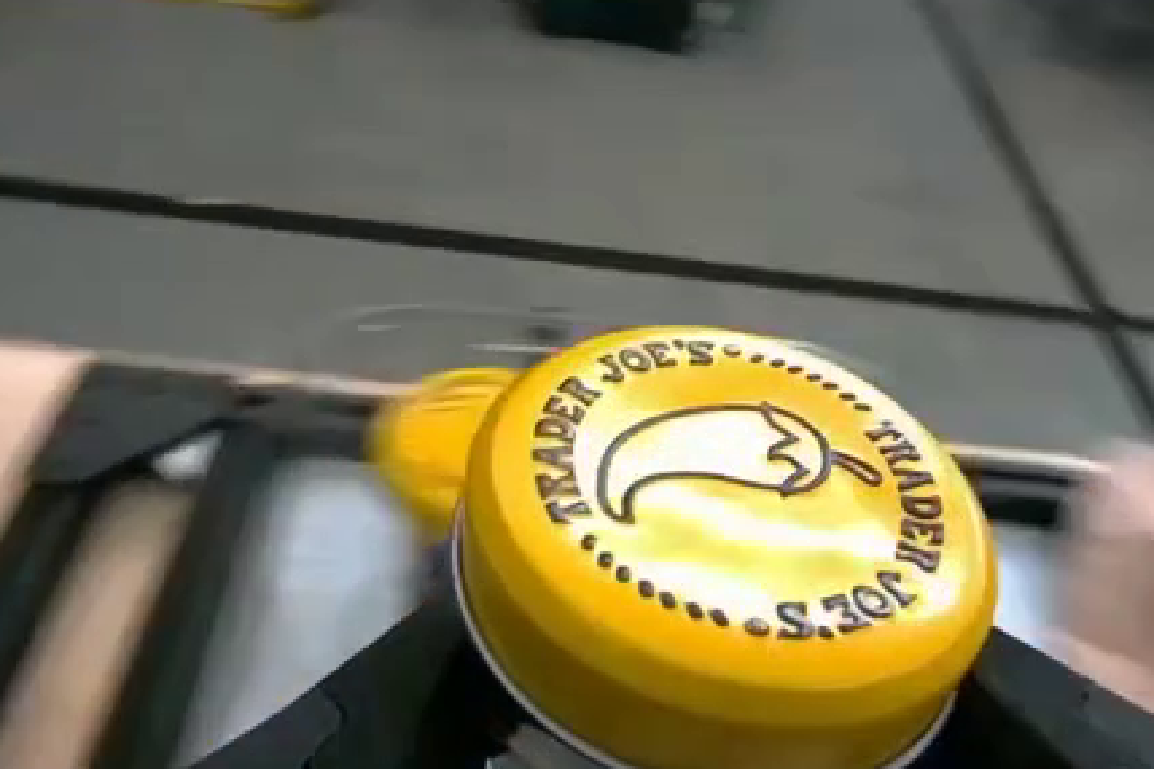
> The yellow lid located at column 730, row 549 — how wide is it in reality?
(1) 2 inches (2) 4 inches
(1)
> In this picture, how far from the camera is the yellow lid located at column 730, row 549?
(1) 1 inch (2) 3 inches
(2)
